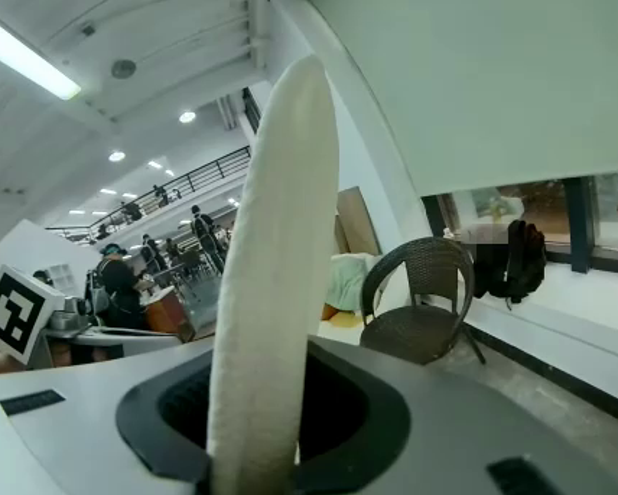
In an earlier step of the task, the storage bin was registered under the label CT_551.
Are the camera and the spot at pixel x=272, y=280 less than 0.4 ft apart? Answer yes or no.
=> yes
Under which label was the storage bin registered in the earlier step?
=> The storage bin was registered under the label CT_551.
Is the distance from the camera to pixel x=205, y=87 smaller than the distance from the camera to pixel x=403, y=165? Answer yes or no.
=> no
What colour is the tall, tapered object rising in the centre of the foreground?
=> It is off-white.
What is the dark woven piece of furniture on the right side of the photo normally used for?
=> It is normally used for sitting on.
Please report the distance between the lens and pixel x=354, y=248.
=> 7.7 ft
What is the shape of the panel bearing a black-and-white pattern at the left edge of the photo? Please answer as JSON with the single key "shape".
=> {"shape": "square"}
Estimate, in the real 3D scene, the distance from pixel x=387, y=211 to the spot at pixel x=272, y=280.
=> 5.0 ft
